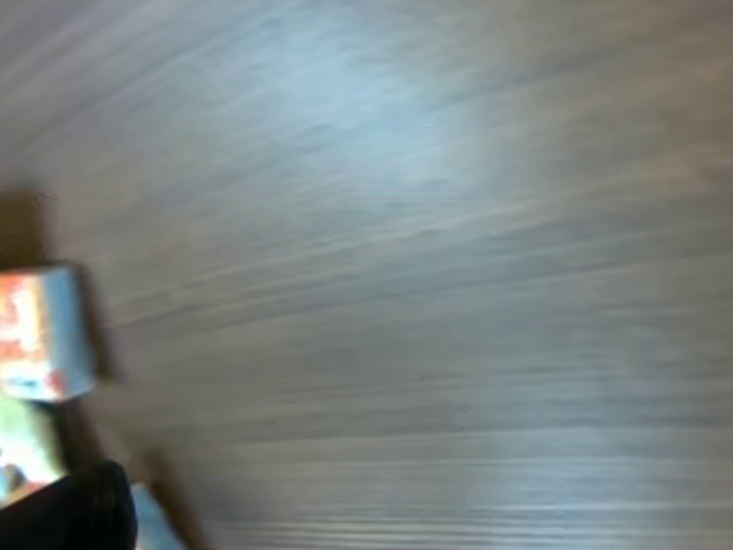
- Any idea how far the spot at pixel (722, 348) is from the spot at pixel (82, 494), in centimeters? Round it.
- ~21 cm.
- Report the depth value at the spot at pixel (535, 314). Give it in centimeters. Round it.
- ~28 cm.
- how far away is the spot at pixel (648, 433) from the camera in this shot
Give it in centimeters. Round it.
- ~27 cm.
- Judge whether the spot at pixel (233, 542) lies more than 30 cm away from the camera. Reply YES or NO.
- YES.
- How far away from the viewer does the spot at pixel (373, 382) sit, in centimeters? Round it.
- ~34 cm.
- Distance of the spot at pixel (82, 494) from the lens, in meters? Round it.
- ~0.09 m.
